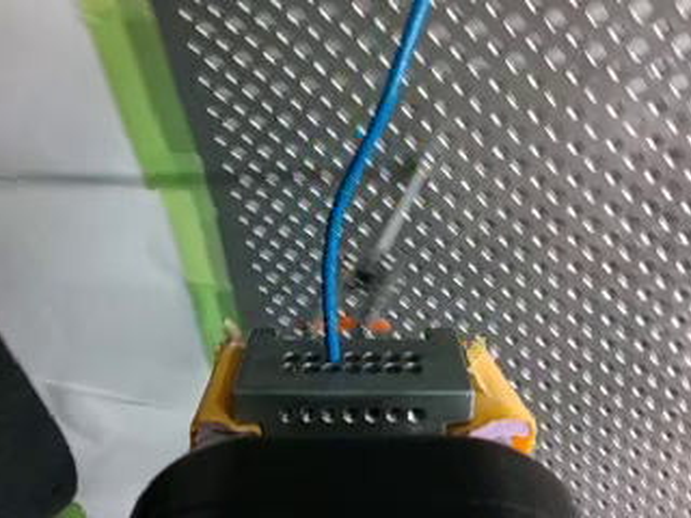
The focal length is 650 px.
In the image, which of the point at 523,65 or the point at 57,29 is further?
the point at 57,29

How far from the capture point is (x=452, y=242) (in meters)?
0.422

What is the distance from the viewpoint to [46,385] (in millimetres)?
678

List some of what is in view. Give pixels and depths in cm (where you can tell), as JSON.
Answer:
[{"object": "dark connector", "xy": [355, 378], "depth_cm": 11.3}, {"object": "blue cable", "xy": [337, 214]}]

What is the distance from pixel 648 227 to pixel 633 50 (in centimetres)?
10.2

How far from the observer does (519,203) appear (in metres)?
0.395

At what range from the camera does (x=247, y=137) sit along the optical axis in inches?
16.90

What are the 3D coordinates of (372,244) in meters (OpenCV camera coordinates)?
(0.018, -0.010, 0.442)

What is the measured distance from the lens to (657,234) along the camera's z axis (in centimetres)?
37.9

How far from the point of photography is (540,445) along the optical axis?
492 millimetres

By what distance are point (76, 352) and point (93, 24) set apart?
0.332 m

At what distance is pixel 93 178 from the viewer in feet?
1.602

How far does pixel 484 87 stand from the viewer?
1.199 ft

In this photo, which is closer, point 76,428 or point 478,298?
point 478,298

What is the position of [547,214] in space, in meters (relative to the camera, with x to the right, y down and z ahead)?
(0.121, -0.026, 0.393)

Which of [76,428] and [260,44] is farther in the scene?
[76,428]

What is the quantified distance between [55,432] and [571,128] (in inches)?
25.11

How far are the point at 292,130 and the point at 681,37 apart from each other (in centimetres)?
22.0
